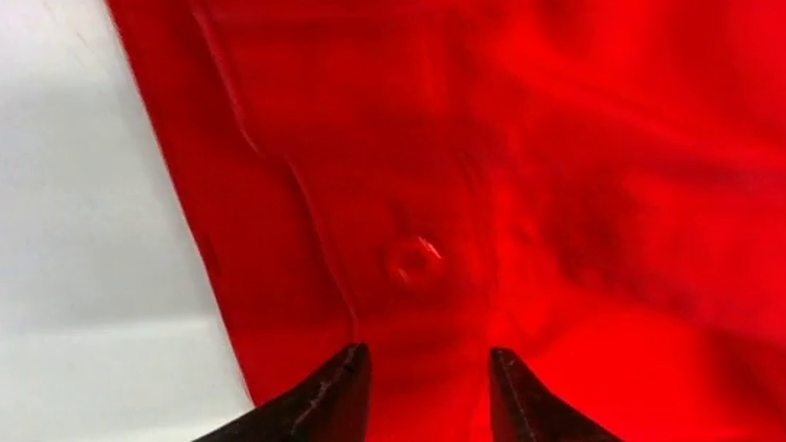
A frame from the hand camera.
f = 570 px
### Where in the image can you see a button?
(413, 260)

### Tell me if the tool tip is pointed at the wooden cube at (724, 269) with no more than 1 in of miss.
I don't see the wooden cube anywhere in the frame.

